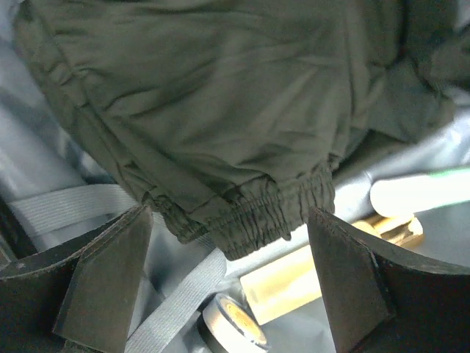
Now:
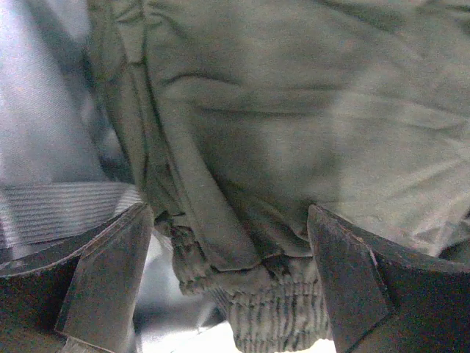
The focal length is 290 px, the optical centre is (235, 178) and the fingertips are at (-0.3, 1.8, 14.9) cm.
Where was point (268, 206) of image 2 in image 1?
[208, 157]
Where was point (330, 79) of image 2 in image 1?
[207, 57]
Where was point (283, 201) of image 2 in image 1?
[214, 148]
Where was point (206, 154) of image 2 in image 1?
[151, 141]
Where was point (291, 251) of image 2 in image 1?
[239, 180]
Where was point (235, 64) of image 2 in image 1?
[145, 77]
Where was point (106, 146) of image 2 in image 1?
[86, 166]
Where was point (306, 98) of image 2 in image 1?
[197, 76]
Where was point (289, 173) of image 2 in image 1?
[209, 127]
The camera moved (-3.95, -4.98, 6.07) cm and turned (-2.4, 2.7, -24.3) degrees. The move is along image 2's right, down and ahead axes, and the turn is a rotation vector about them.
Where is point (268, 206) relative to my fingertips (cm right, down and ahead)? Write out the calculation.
Match in image 1: (208, 157)
Lens distortion: small
With the camera's turn undone = (208, 157) rotated by (2.4, -2.7, 24.3) degrees = (208, 133)
Parallax in y = 133 - 206 = -73 px
Pixels from centre = 133 - 178 = -45 px
Depth = (focal length · move down - pixels from centre · move ahead) / parallax = (290 · (-4.98) - (-45) · 6.07) / (-73) = (-1444.2 - (-273.15)) / (-73) = -1171.05 / (-73) = 16.0 cm
Right of the camera = (x - centre x) · depth / focal length = (268 - 235) · 16.0 / 290 = 1.8 cm
Down from the camera = (y - centre y) · depth / focal length = (206 - 178) · 16.0 / 290 = 1.5 cm
From the fingertips = (right, down, depth) - fingertips = (1.8, 1.5, 16.0) - (-0.3, 1.8, 14.9) = (2.1, -0.3, 1.1) cm
Between the fingers? maybe
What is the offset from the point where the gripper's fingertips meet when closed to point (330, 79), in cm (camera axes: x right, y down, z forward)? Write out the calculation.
Match in image 1: (207, 57)
Lens distortion: small
With the camera's turn undone = (207, 57) rotated by (2.4, -2.7, 24.3) degrees = (249, 39)
Parallax in x = 249 - 330 = -81 px
Pixels from centre = 249 - 235 = 14 px
Depth = (focal length · move right - pixels from centre · move ahead) / parallax = (290 · (-3.95) - 14 · 6.07) / (-81) = (-1145.5 - 84.98) / (-81) = -1230.48 / (-81) = 15.2 cm
Right of the camera = (x - centre x) · depth / focal length = (330 - 235) · 15.2 / 290 = 5.0 cm
Down from the camera = (y - centre y) · depth / focal length = (79 - 178) · 15.2 / 290 = -5.2 cm
From the fingertips = (right, down, depth) - fingertips = (5.0, -5.2, 15.2) - (-0.3, 1.8, 14.9) = (5.3, -7.0, 0.3) cm
Between the fingers? no
